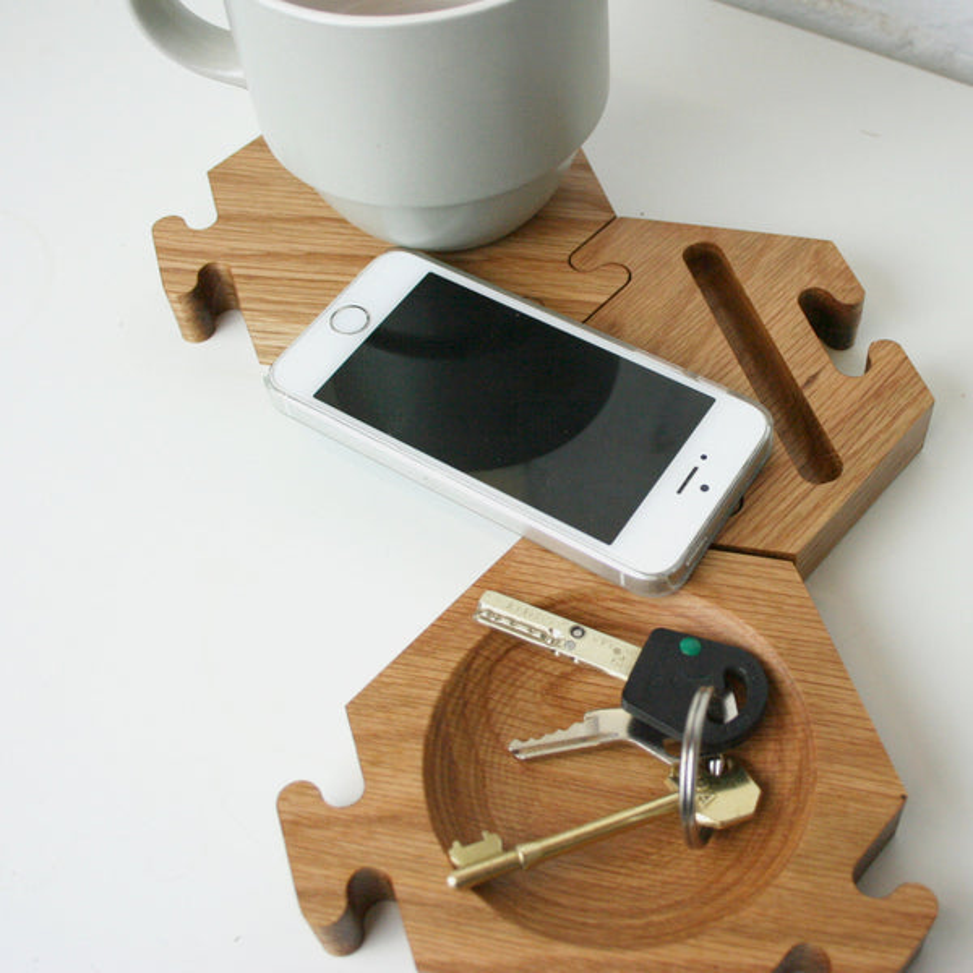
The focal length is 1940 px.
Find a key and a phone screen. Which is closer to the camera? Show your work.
Key: pixel (709, 813), depth ≈ 42.6 cm
Phone screen: pixel (519, 406), depth ≈ 48.2 cm
Comparison: 42.6 < 48.2
Closer: key
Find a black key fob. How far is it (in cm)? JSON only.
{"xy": [685, 677], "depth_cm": 43.9}
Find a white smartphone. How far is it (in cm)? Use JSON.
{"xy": [529, 415], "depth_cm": 48.0}
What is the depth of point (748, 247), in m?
0.52
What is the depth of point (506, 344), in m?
0.49
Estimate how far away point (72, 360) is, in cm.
54.0
